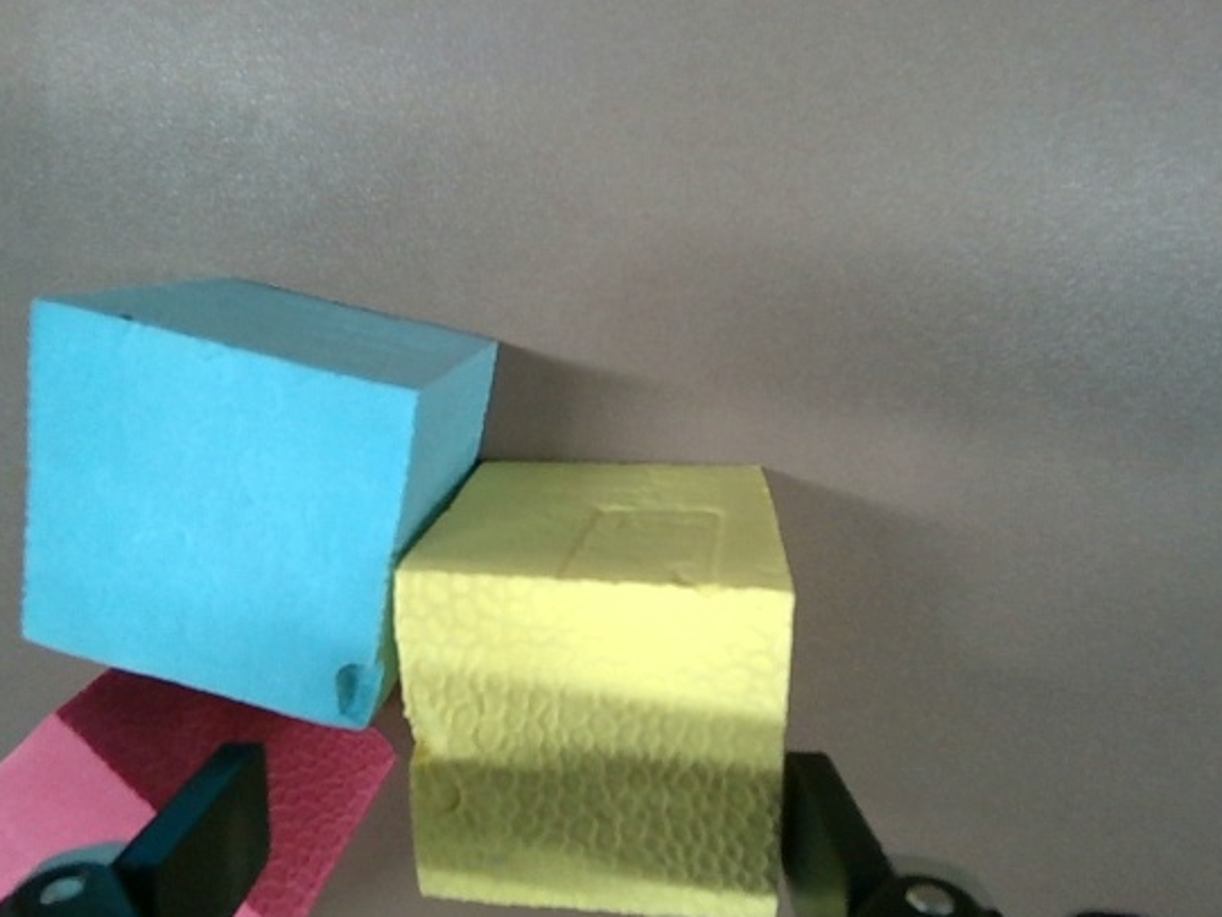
Q1. If this photo were flipped top-to-bottom, would the yellow foam cube @ (x=597, y=613) be to the right or left of the light blue block @ (x=245, y=446)?
A. left
B. right
A1. B.

Q2. If the image were flipped left-to-right, on which side of the yellow foam cube @ (x=597, y=613) would the light blue block @ (x=245, y=446) be, right or left?
A. left
B. right
A2. B.

